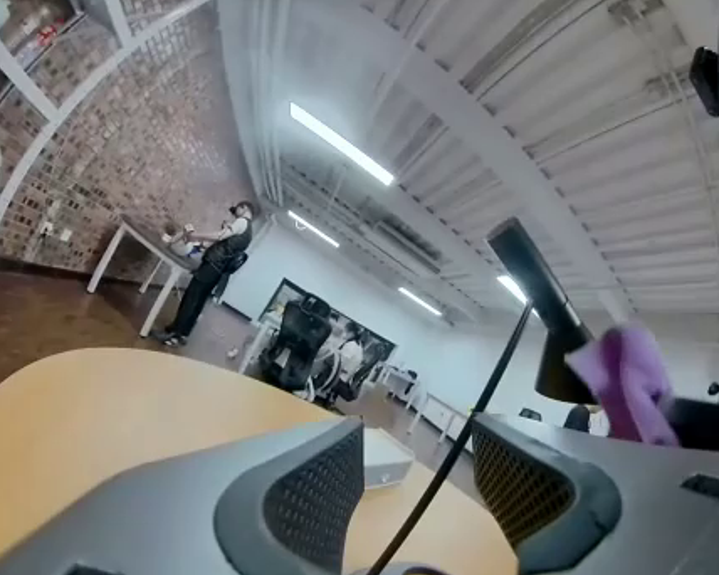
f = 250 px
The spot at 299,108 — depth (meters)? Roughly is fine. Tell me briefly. The spot at 299,108 is at a depth of 2.02m.
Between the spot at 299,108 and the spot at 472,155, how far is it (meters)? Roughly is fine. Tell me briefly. As the crow flies, the spot at 472,155 to the spot at 299,108 is 1.64m.
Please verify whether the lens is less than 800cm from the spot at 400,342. yes
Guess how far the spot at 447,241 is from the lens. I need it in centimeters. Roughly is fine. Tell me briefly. The distance between the lens and the spot at 447,241 is 333cm.
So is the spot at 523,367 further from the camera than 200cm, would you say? yes
